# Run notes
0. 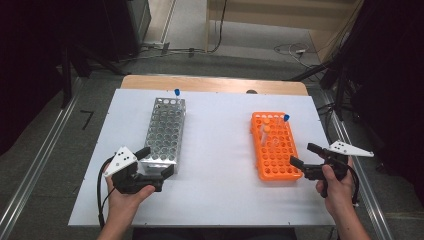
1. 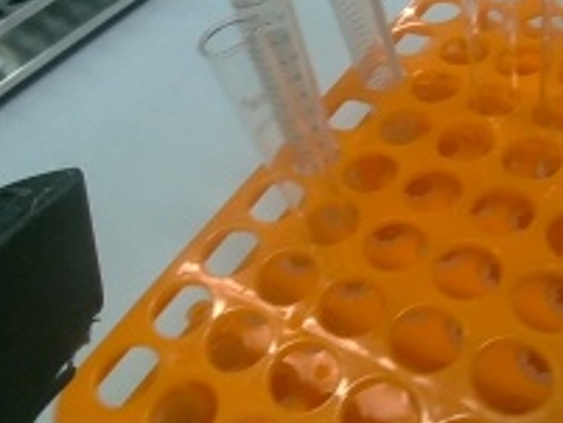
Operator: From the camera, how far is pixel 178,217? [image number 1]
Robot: 281 mm
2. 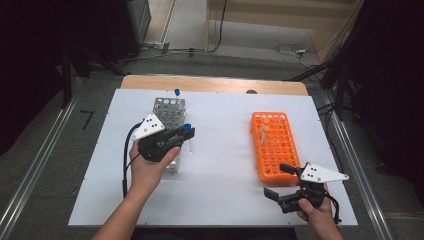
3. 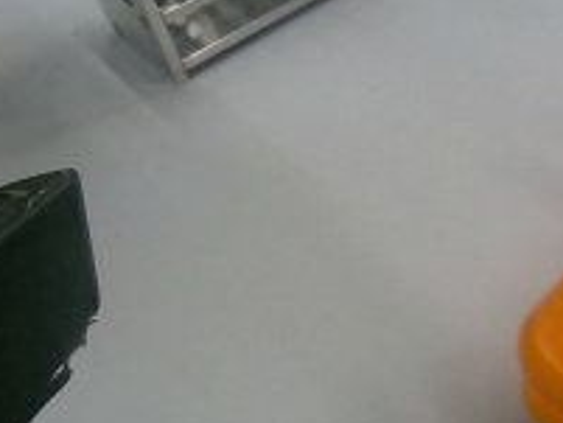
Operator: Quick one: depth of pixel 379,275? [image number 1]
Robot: 165 mm
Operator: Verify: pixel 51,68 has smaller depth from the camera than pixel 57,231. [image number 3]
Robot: no
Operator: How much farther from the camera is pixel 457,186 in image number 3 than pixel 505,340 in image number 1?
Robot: 109 mm
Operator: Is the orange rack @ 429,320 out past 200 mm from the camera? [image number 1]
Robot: no
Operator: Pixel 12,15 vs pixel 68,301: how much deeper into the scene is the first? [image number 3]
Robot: 390 mm
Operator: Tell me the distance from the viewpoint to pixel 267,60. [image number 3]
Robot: 352 mm
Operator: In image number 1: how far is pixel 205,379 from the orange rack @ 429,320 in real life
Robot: 59 mm
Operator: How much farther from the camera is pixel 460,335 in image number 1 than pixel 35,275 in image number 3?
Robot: 70 mm
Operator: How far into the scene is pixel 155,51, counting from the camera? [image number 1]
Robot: 390 mm
